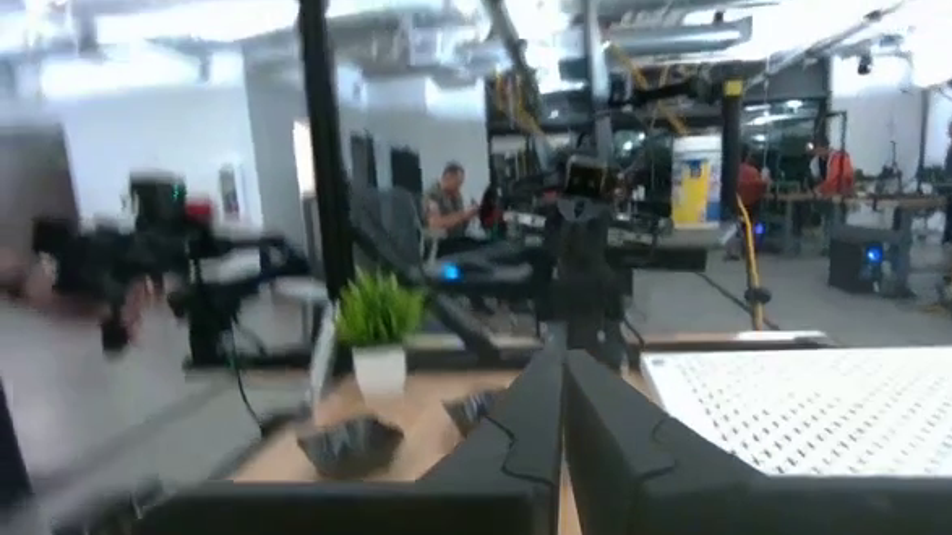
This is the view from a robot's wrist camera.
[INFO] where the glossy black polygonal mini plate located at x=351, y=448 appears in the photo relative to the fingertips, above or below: below
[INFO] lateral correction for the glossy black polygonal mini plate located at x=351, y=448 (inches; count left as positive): 6.5
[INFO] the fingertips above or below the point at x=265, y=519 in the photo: above
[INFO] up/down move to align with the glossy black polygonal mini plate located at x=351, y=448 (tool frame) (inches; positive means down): 10.4
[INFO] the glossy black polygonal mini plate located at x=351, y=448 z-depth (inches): 19.5
